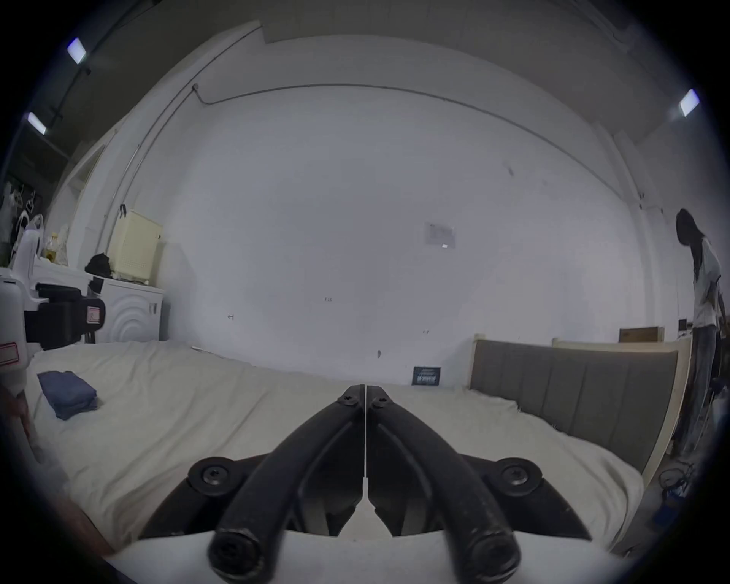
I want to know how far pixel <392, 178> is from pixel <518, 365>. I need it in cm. It comes to 139.6 centimetres.
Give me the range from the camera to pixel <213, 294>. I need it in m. Roughly 1.258 metres from the viewpoint.
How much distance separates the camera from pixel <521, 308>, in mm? Depth: 1322 millimetres.
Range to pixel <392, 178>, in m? The depth is 1.409 metres.
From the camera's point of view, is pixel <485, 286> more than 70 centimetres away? yes
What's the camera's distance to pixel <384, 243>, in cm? Close to 134.4 centimetres.
